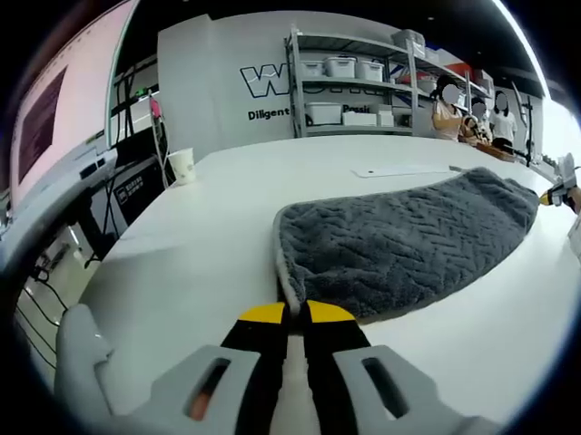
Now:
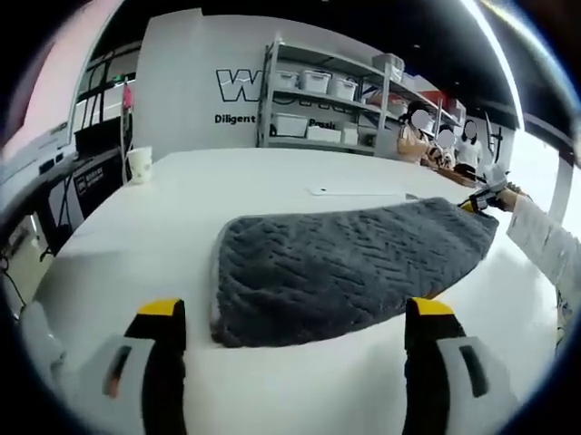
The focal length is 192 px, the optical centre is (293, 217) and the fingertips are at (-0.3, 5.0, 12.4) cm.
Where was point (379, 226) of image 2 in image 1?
[428, 203]
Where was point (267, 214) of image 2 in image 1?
[318, 199]
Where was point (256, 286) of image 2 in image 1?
[319, 270]
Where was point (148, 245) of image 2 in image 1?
[199, 239]
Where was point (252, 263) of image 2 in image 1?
[313, 247]
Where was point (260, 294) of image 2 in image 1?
[323, 278]
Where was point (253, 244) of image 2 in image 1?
[311, 229]
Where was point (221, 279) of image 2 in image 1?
[289, 265]
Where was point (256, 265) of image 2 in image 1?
[318, 249]
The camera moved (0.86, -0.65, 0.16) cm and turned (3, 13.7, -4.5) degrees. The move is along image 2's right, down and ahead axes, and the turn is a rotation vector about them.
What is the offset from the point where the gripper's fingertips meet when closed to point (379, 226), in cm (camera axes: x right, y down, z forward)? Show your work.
Same point in image 1: (428, 203)
Lens distortion: too large to triangulate
Depth by eye ≈ 24.6 cm
Right of the camera ≈ 11.7 cm
Down from the camera ≈ 1.2 cm
From the fingertips = (right, down, depth) - fingertips = (11.7, 1.2, 24.6) - (-0.3, 5.0, 12.4) = (12.0, -3.8, 12.2) cm
Between the fingers? no
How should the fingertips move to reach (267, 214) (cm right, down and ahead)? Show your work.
Same point in image 1: (318, 199)
Lens distortion: small
With the camera's turn undone = (318, 199) rotated by (-3, -13.7, 4.5) degrees = (273, 209)
Shift in x = 273 - 267 = 6 px, too small to triangulate
Depth by eye ≈ 25.4 cm
Right of the camera = (x - centre x) × depth / focal length = (267 - 293) × 25.4 / 192 = -3.4 cm
Down from the camera = (y - centre y) × depth / focal length = (214 - 217) × 25.4 / 192 = -0.4 cm
From the fingertips = (right, down, depth) - fingertips = (-3.4, -0.4, 25.4) - (-0.3, 5.0, 12.4) = (-3.1, -5.4, 13.0) cm
Between the fingers? no
